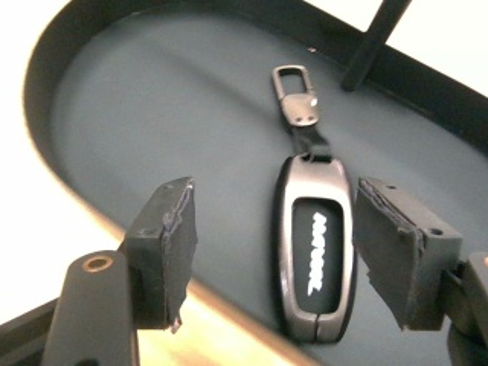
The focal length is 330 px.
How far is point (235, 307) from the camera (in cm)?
15.9
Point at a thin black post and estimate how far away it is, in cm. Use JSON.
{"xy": [385, 28], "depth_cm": 15.7}
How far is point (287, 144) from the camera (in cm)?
18.8
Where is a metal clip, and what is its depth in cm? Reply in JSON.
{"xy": [299, 109], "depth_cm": 18.8}
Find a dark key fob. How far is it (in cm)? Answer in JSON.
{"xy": [317, 255], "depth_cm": 15.2}
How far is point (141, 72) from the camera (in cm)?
19.9
